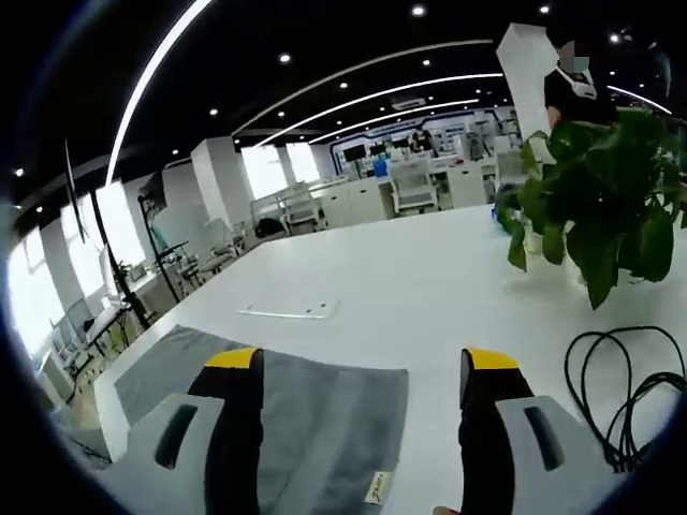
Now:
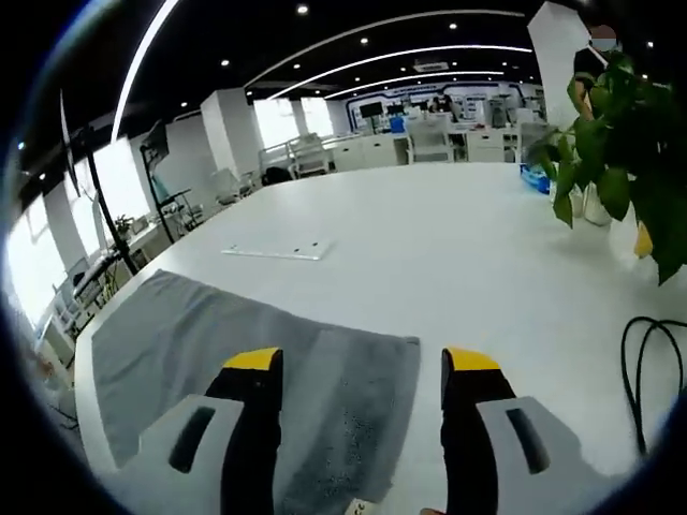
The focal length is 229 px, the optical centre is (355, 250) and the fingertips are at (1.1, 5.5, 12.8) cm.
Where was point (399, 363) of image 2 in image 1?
[395, 389]
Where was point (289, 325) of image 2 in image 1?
[315, 370]
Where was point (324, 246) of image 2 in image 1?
[331, 307]
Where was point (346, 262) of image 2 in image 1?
[349, 319]
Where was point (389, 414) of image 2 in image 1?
[389, 424]
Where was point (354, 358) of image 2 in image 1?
[363, 390]
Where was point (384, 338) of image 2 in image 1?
[383, 372]
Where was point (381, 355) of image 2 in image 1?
[382, 385]
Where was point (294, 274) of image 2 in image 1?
[310, 331]
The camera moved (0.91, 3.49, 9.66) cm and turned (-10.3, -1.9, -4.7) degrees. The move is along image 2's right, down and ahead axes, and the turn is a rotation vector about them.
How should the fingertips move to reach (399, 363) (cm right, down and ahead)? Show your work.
In image 1: (395, 389)
Lens distortion: too large to triangulate
Depth by eye ≈ 17.0 cm
Right of the camera ≈ 3.6 cm
Down from the camera ≈ 9.4 cm
Offset = (right, down, depth) - fingertips = (3.6, 9.4, 17.0) - (1.1, 5.5, 12.8) = (2.5, 3.9, 4.2) cm
Is that point where the fingertips would close? no
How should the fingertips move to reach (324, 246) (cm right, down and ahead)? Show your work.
In image 1: (331, 307)
Lens distortion: too large to triangulate
Depth by eye ≈ 37.7 cm
Right of the camera ≈ -5.2 cm
Down from the camera ≈ -0.8 cm
Offset = (right, down, depth) - fingertips = (-5.2, -0.8, 37.7) - (1.1, 5.5, 12.8) = (-6.3, -6.3, 24.9) cm
Is that point where the fingertips would close? no
